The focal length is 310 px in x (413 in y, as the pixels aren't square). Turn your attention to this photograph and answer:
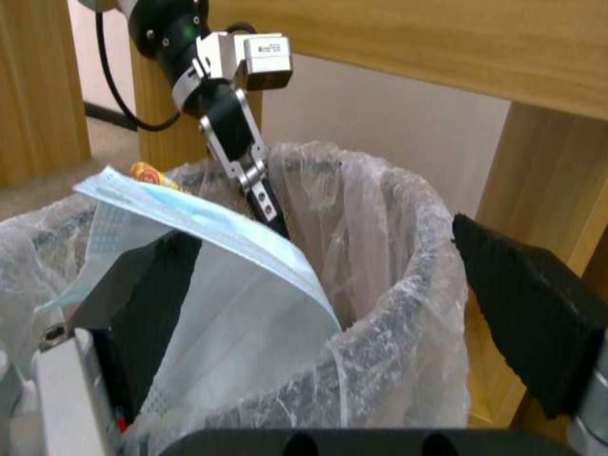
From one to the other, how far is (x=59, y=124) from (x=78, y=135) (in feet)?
0.218

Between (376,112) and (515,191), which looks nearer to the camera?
(515,191)

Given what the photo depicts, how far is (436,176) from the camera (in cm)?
94.6

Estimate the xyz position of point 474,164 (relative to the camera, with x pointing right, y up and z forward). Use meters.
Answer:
(0.499, 0.138, 0.901)

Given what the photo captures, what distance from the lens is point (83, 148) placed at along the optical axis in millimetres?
1056

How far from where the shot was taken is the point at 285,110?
107.5 cm

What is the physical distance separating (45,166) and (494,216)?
4.056 ft

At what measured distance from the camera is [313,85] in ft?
3.311

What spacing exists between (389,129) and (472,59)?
2.288 feet

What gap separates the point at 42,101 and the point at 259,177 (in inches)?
40.22

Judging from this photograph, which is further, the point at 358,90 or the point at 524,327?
the point at 358,90

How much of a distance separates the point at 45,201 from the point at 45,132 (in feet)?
0.626

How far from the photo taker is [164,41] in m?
0.252

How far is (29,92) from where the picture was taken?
87.8cm

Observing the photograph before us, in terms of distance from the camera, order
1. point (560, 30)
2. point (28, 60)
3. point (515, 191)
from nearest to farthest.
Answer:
point (560, 30), point (515, 191), point (28, 60)

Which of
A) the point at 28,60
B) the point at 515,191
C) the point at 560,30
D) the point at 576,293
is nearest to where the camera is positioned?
the point at 576,293

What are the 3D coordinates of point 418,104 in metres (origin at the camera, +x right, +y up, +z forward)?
(0.338, 0.274, 0.907)

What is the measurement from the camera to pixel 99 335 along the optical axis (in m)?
0.070

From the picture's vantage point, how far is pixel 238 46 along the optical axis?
0.248 m

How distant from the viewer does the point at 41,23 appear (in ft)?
2.854

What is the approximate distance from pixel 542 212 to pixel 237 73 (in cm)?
38.5

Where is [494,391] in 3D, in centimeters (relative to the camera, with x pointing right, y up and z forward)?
(26.1, -16.9, 41.8)

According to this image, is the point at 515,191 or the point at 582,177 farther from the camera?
the point at 515,191
